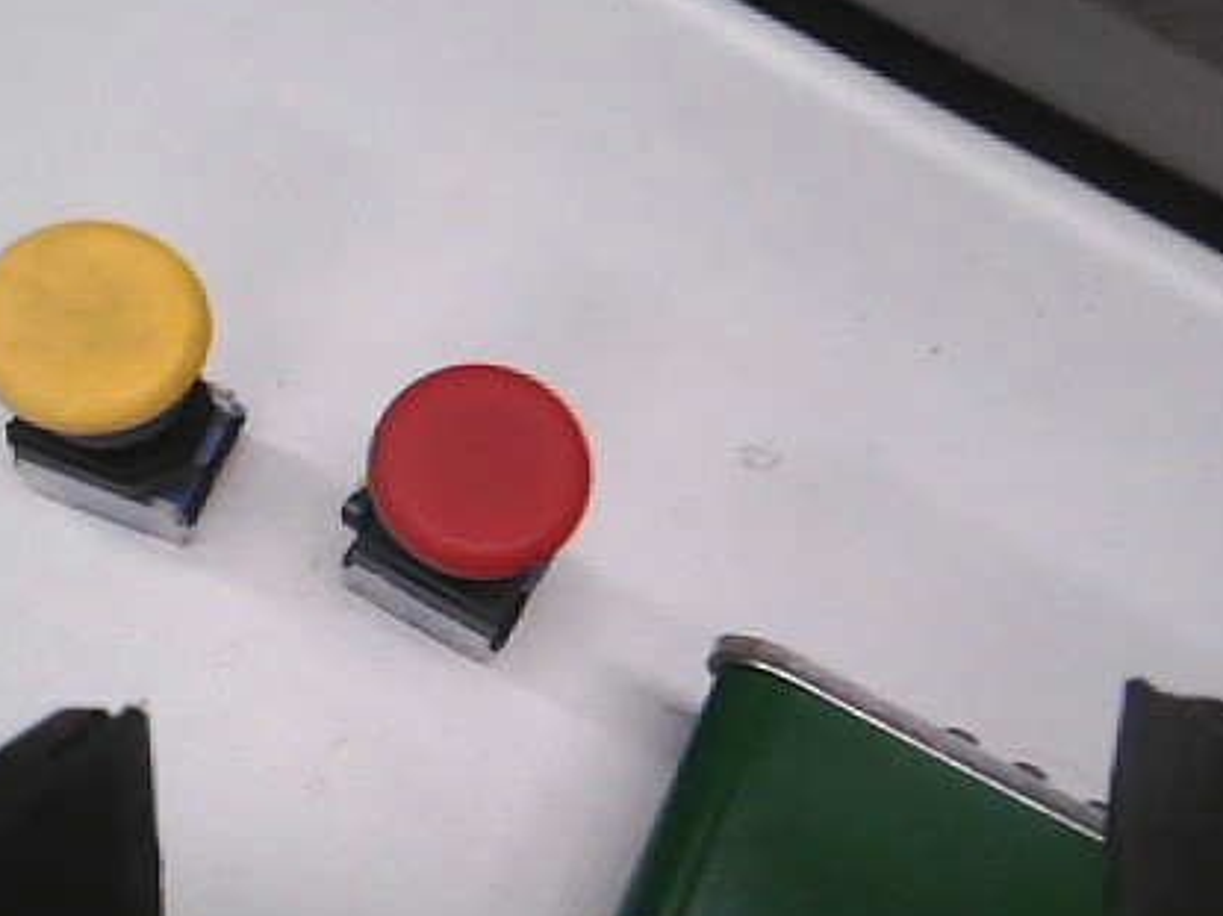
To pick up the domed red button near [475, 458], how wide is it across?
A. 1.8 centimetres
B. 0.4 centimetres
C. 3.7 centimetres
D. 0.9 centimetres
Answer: C
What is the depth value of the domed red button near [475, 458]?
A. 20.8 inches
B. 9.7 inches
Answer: B
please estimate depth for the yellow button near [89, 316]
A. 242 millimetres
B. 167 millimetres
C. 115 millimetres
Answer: A
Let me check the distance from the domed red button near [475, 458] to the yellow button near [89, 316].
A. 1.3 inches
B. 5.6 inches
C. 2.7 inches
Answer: C
